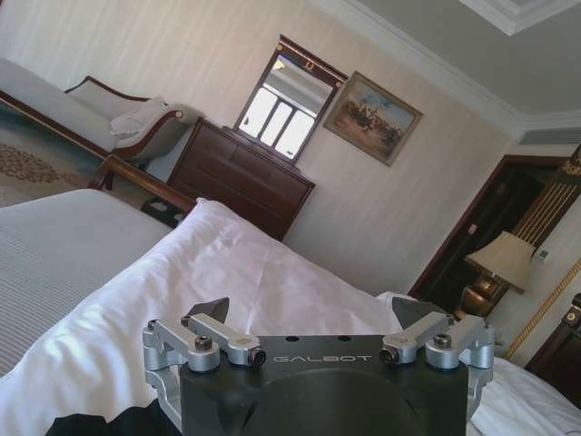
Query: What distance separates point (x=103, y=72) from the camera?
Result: about 334 cm
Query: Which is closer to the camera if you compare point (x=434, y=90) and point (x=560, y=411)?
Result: point (x=560, y=411)
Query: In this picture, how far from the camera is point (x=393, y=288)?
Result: about 386 cm
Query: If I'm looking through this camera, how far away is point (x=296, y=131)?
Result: about 348 cm
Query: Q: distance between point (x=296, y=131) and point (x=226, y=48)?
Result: about 100 cm
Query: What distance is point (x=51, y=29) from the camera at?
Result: about 325 cm
